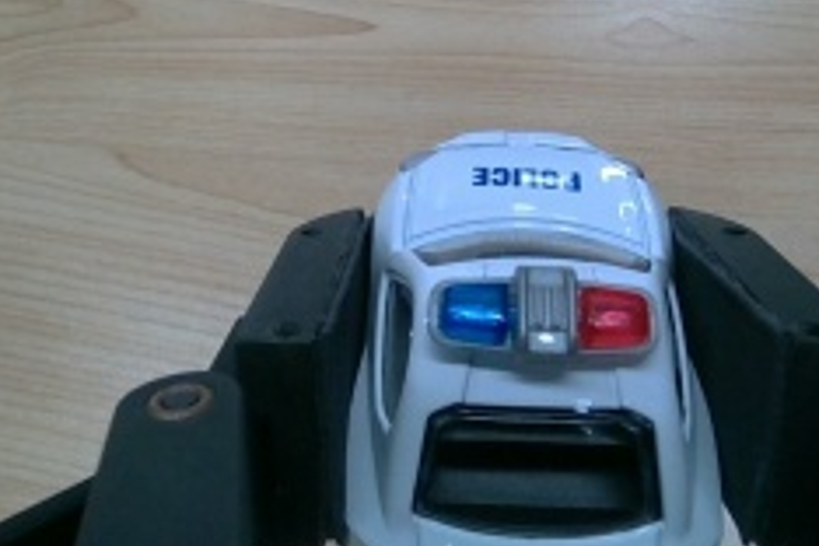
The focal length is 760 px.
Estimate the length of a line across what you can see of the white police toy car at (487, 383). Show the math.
True size ≈ 3.7 cm
Endpoints: (358, 383), (694, 383)
Apparent size = 694 - 358 = 336 px
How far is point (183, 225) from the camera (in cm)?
18.1
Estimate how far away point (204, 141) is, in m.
0.19
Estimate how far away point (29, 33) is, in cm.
22.1
